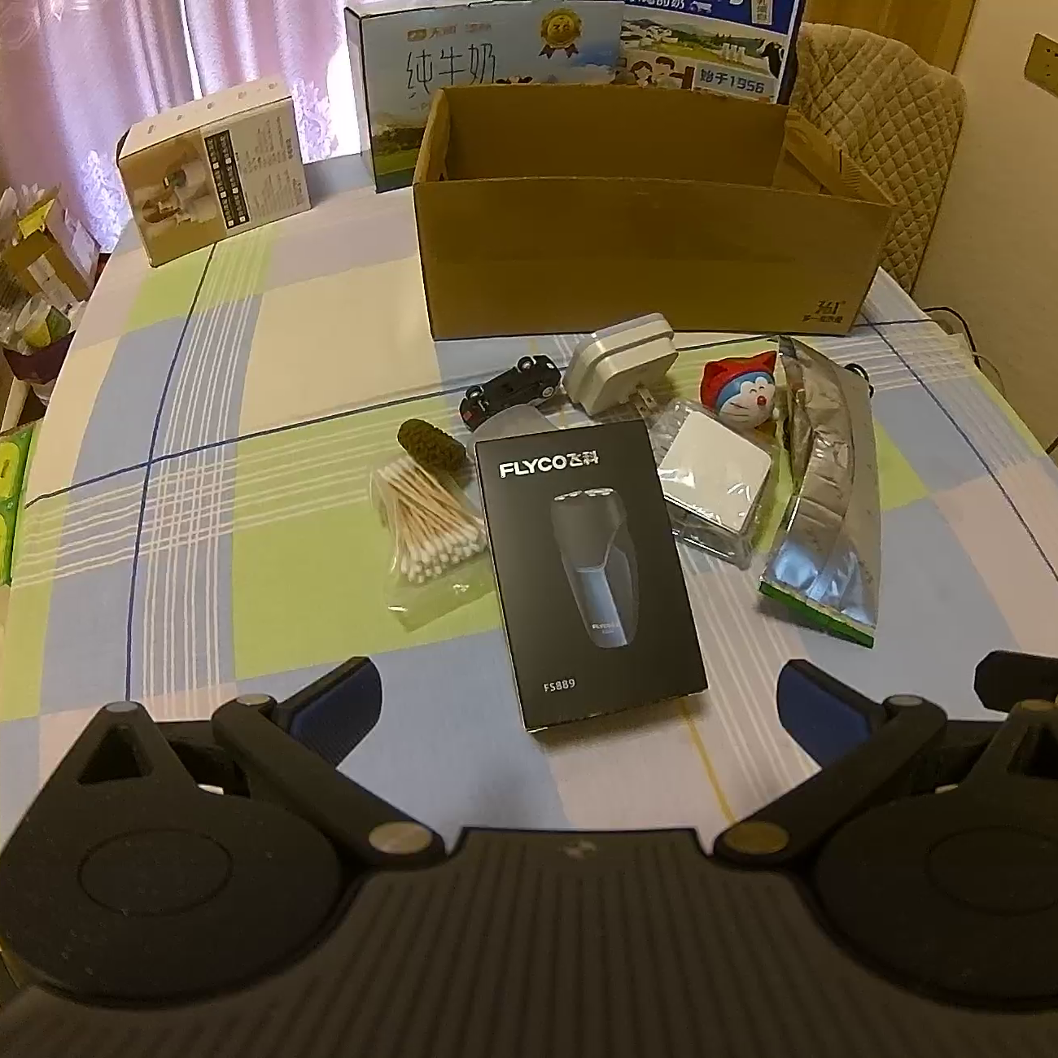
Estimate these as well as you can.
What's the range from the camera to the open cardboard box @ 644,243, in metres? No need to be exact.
0.37 m

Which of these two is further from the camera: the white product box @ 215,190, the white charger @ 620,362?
the white product box

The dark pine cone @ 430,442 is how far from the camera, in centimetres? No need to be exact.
32 cm

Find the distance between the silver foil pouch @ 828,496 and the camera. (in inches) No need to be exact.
12 in

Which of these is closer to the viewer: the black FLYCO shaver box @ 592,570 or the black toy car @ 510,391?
the black FLYCO shaver box

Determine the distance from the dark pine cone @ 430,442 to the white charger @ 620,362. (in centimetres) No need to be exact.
12 cm

